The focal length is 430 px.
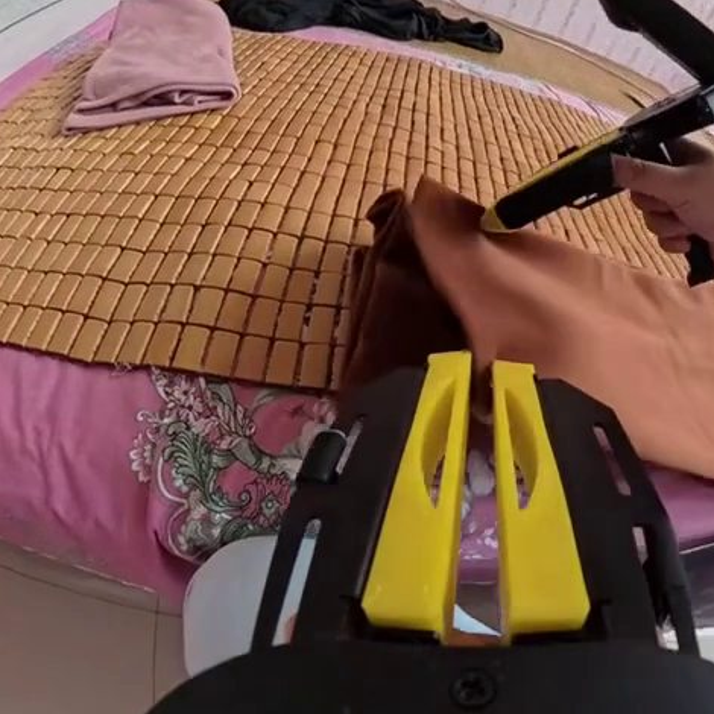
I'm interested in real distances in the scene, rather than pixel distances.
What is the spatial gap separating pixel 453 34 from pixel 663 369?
1.124 metres

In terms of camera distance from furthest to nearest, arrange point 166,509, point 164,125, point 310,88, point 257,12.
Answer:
point 257,12, point 310,88, point 164,125, point 166,509

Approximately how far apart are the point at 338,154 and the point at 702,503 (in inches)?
22.53

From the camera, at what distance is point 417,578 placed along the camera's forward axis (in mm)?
66

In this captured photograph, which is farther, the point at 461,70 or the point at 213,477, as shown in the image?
the point at 461,70

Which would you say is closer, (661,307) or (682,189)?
(682,189)

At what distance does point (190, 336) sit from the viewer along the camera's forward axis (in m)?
0.330

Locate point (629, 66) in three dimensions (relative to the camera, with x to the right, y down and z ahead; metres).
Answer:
(1.196, -1.436, 1.469)

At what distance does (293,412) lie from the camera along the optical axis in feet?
1.025

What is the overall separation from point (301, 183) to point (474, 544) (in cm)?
40.1

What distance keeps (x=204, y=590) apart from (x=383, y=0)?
4.277 ft

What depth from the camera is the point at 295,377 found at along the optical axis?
0.323m

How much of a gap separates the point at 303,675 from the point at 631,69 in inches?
92.10

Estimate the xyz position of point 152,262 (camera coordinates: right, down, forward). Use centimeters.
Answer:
(-19.0, -8.3, 37.6)

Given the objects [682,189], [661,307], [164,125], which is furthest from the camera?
[164,125]

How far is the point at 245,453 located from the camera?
296 mm

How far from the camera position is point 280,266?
388 mm

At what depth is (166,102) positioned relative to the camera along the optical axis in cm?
53.2

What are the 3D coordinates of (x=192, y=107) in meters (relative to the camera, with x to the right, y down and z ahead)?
(-0.251, -0.336, 0.535)

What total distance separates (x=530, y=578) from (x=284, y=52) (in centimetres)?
94.7

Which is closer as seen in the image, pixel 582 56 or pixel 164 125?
pixel 164 125

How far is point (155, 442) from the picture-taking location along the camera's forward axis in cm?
28.9

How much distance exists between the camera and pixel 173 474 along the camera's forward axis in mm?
282
